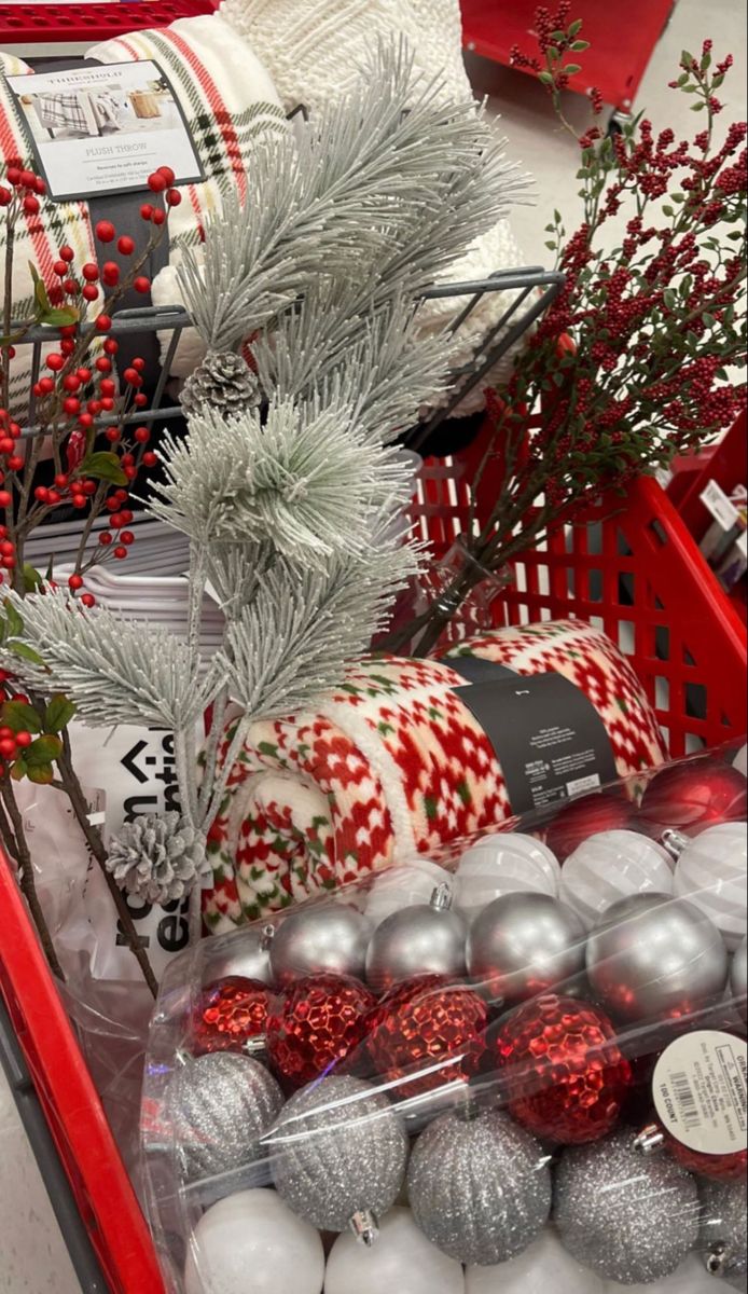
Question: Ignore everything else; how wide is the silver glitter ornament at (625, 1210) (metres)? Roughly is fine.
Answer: 0.06 metres

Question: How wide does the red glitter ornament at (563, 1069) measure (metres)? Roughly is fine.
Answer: 0.07 metres

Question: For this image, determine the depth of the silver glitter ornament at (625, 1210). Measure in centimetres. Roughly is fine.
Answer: 78 centimetres

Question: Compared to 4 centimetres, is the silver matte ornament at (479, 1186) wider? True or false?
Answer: True

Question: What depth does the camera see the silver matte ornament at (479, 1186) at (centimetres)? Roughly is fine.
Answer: 77 centimetres

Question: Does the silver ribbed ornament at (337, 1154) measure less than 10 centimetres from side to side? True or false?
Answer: True

